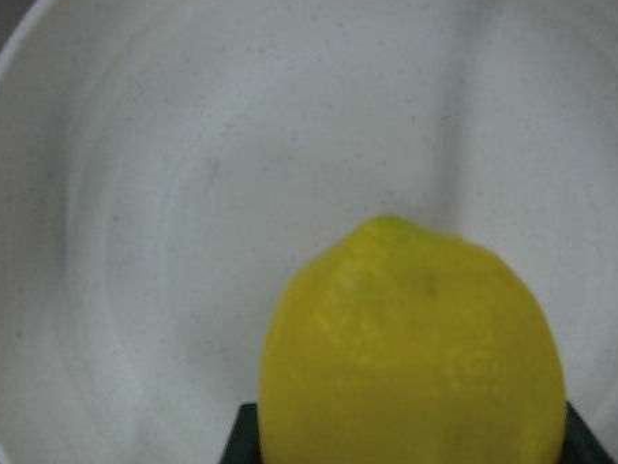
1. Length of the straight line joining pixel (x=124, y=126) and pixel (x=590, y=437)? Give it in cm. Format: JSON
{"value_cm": 12.8}
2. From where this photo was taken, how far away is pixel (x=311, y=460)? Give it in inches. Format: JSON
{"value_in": 5.1}
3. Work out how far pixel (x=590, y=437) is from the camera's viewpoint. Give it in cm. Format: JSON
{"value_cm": 13.0}
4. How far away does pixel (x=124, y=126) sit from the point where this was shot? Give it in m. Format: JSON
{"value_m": 0.159}
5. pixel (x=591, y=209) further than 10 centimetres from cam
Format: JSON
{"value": true}
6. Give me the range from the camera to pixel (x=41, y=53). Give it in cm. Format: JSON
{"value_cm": 13.9}
